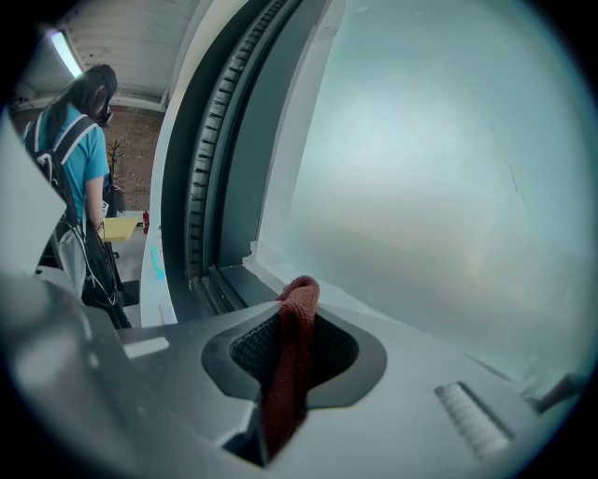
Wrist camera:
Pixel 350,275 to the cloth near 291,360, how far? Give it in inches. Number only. 3.2
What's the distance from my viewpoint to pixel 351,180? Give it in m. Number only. 0.106
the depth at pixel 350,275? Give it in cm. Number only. 11.1
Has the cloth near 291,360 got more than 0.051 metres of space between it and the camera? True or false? True.
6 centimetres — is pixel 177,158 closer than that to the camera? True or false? False.
